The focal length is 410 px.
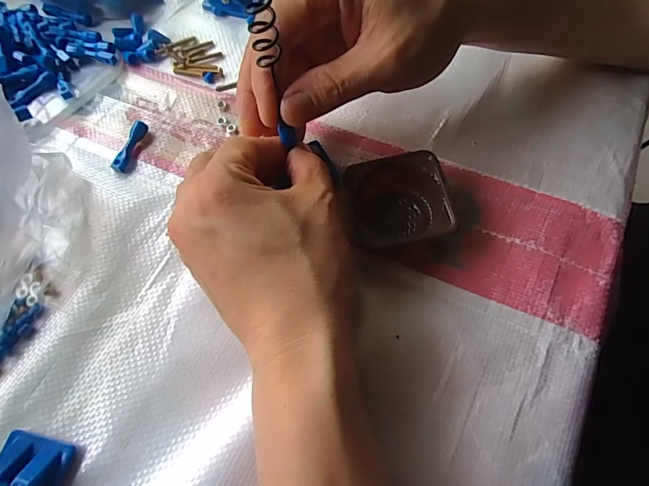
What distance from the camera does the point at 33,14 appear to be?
324 millimetres

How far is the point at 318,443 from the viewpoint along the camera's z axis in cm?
14.2

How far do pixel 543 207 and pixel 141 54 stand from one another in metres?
0.304

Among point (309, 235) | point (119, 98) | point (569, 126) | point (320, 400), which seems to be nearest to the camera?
point (320, 400)

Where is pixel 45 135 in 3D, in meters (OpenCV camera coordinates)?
(-0.198, -0.077, 0.289)

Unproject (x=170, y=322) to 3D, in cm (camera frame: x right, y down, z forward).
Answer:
(-8.5, 4.4, 22.4)

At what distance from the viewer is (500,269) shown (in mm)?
225

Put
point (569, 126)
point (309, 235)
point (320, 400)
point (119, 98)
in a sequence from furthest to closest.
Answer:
point (119, 98) → point (569, 126) → point (309, 235) → point (320, 400)

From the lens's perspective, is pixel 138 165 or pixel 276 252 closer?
pixel 276 252

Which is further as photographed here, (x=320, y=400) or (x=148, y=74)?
(x=148, y=74)

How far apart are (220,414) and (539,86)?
288mm

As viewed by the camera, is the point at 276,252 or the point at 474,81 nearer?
the point at 276,252

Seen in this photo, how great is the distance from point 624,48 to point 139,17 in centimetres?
34.9

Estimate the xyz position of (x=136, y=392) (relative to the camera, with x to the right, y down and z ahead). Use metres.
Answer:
(-0.096, 0.077, 0.209)

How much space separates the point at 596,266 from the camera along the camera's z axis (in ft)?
0.734

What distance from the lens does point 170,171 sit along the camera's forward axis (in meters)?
0.270

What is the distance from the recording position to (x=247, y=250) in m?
0.166

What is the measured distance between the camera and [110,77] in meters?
0.310

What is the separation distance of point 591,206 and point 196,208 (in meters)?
0.217

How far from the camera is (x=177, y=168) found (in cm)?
27.1

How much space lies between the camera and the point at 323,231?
17.8 centimetres

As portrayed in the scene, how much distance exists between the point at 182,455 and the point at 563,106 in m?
0.307

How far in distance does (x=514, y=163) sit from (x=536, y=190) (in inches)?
0.92
